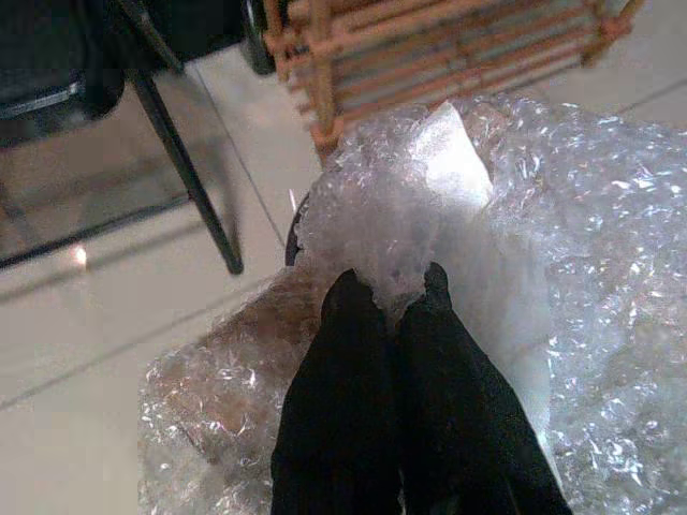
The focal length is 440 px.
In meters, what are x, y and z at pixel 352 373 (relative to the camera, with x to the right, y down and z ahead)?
(0.001, 0.017, 0.064)

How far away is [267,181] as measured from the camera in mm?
702

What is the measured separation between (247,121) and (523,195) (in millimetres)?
693

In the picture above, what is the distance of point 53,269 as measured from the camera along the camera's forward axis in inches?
25.98

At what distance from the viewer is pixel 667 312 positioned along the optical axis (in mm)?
104

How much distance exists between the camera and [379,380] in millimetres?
63

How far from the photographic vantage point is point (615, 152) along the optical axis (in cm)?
11.2

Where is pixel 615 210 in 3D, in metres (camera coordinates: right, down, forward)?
(0.067, -0.012, 0.108)

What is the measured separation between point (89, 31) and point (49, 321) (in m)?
0.459

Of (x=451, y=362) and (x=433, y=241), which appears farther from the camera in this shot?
(x=433, y=241)

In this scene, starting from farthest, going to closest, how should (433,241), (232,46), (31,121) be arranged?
(232,46)
(31,121)
(433,241)

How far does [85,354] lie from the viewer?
2.040 ft

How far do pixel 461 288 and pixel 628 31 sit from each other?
2.767 ft

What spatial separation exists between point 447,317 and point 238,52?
0.829 metres

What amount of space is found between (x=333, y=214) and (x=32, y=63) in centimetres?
35.9

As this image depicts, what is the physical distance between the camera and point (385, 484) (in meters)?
0.056

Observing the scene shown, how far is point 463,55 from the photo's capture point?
74.5cm

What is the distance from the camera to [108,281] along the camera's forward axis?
65.5 centimetres

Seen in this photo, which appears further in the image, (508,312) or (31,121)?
(31,121)

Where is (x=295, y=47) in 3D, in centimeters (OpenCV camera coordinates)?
(-8.1, -32.1, 66.5)

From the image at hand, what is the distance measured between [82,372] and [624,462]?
69.1 cm

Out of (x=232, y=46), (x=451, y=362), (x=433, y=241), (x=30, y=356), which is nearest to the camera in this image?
(x=451, y=362)

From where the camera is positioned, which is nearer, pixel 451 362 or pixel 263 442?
pixel 451 362
